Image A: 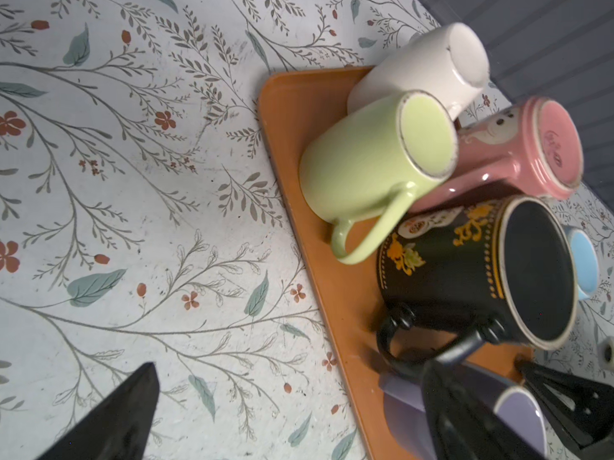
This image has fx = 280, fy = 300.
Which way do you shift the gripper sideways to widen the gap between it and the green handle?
left
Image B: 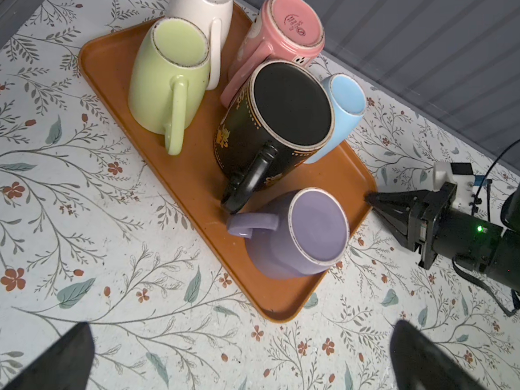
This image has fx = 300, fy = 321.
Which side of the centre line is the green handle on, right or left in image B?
left
